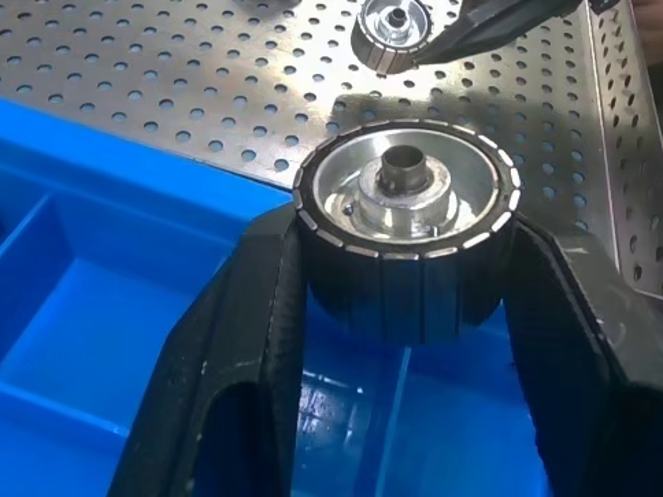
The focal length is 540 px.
The blue tray located at (89, 219) sits toward which compass direction, east or west, if this photo was taken with the camera level and looking north?
west
Because of the blue tray located at (89, 219), which side of the frame is the risky lane, right or left?
left
